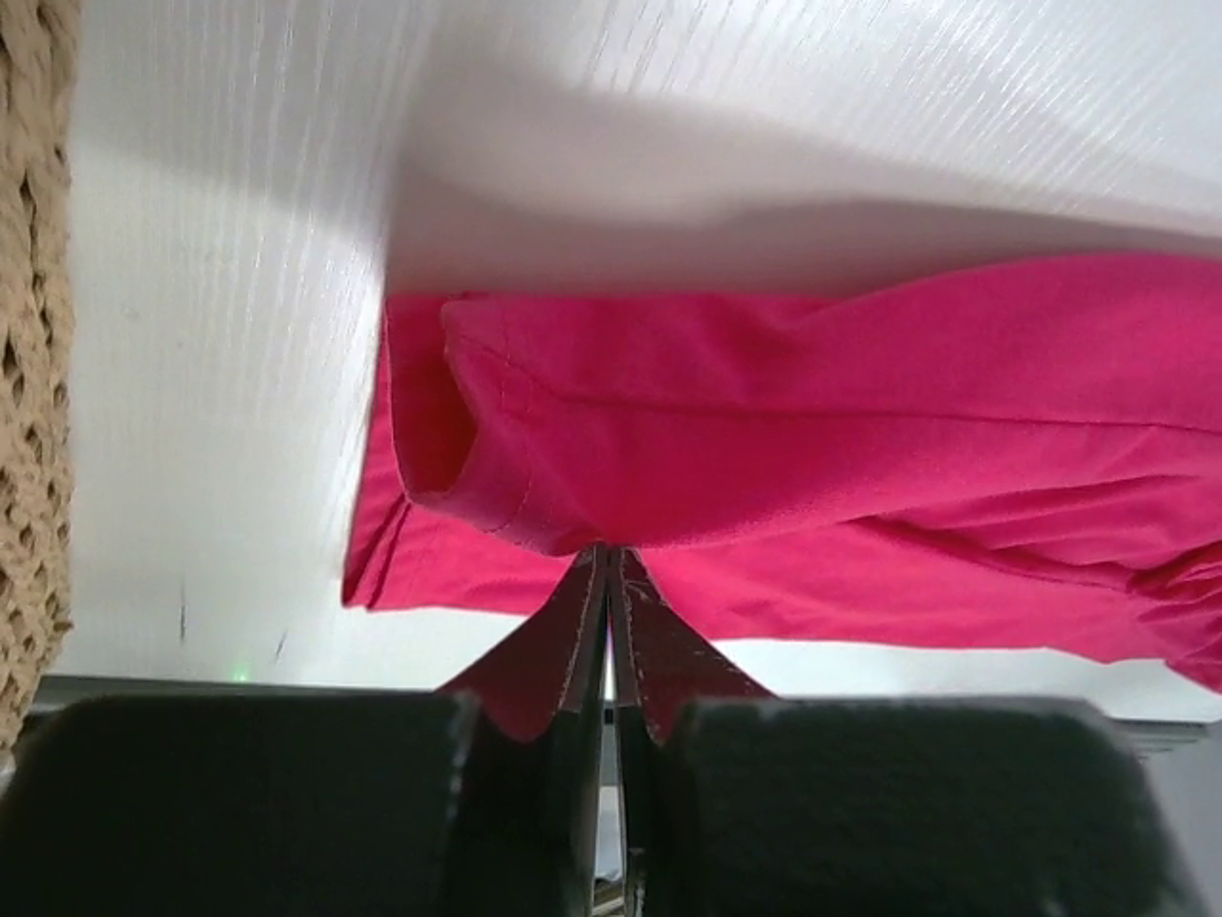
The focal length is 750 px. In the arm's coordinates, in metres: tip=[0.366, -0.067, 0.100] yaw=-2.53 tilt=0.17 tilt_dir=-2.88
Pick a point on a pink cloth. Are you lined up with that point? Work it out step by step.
Pink cloth: pixel (969, 457)
Where the gripper would land: (557, 274)
Gap right in the image ≈ 0.114 m
Gap up in the image ≈ -0.045 m
Image right, in the arm's axes = (cos(yaw), sin(yaw)) = (cos(-2.53), sin(-2.53)) = (-0.819, -0.574)
Image up, in the arm's axes = (-sin(yaw), cos(yaw)) = (0.574, -0.819)
Move = gap right × image right + gap up × image up = 0.114 × (-0.819, -0.574) + (-0.045) × (0.574, -0.819) = (-0.119, -0.029) m
New position = tip + move = (0.366, -0.067) + (-0.119, -0.029) = (0.247, -0.096) m
Distance to move = √((-0.119)² + (-0.029)²) = 0.122 m
Lined up (within 0.02 m)? 0.122 ≥ 0.02, so no
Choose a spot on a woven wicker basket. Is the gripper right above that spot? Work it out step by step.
Woven wicker basket: pixel (27, 449)
Where the gripper would land: (557, 274)
Gap right in the image ≈ -0.135 m
Gap up in the image ≈ -0.014 m
Image right, in the arm's axes = (cos(yaw), sin(yaw)) = (cos(-2.53), sin(-2.53)) = (-0.819, -0.574)
Image up, in the arm's axes = (-sin(yaw), cos(yaw)) = (0.574, -0.819)
Move = gap right × image right + gap up × image up = -0.135 × (-0.819, -0.574) + (-0.014) × (0.574, -0.819) = (0.103, 0.089) m
New position = tip + move = (0.366, -0.067) + (0.103, 0.089) = (0.469, 0.022) m
Distance to move = √(0.103² + 0.089²) = 0.136 m
Lined up (within 0.02 m)? 0.136 ≥ 0.02, so no
